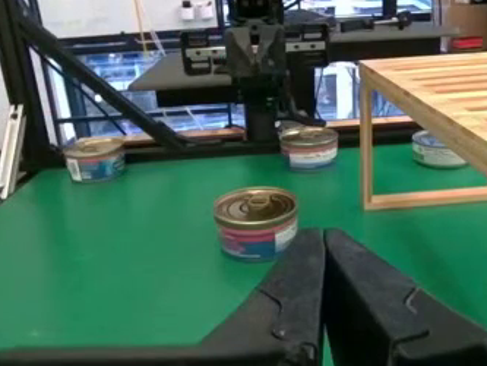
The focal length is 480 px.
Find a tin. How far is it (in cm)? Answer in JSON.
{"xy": [258, 210], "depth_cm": 48.6}
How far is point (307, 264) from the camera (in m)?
0.085
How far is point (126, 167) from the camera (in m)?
0.750
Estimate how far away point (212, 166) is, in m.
0.722
